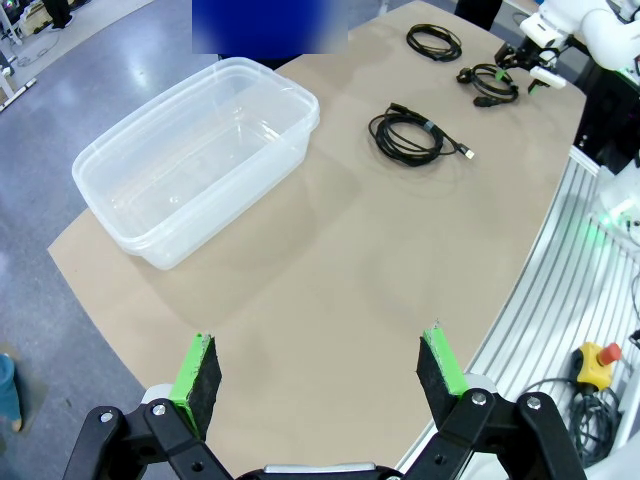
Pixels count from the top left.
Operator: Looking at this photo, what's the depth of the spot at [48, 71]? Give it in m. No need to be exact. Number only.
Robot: 2.12
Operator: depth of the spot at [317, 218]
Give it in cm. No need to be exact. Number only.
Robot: 53
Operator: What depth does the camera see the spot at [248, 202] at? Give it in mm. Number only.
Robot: 512
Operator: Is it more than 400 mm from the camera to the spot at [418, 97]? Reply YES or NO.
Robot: YES
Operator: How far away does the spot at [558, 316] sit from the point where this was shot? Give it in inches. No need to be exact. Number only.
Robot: 25
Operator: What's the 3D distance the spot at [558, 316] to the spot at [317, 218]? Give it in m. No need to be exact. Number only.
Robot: 0.54
